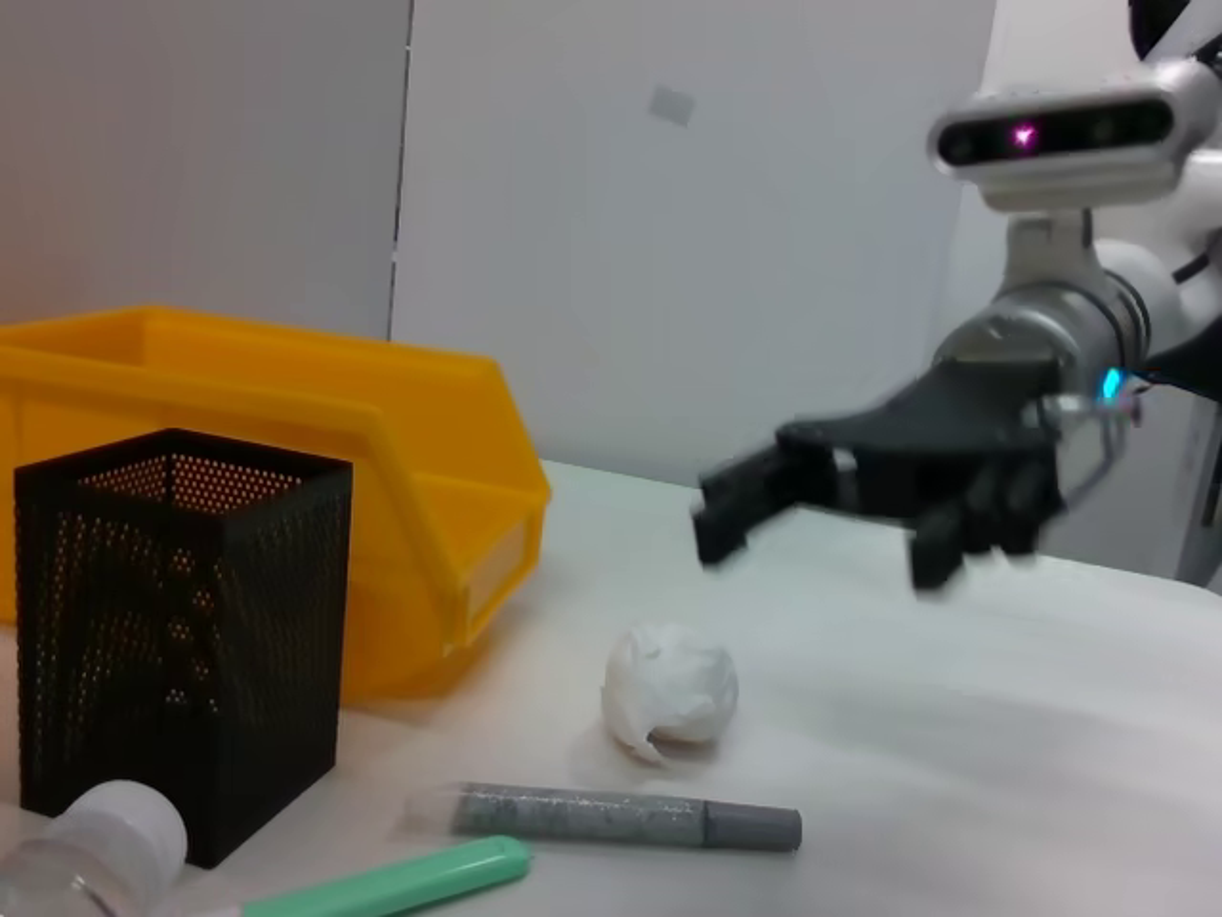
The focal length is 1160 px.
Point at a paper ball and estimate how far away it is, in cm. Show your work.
Pixel: (667, 690)
Edges: (602, 694), (737, 694)
Apparent size = 737 − 602 = 135 px
Actual size ≈ 5.1 cm
Depth = focal length × actual size / apparent size = 1160 × 5.1 / 135 = 43.8 cm
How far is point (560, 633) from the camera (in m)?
0.549
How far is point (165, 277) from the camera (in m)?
0.636
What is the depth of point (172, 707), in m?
0.336
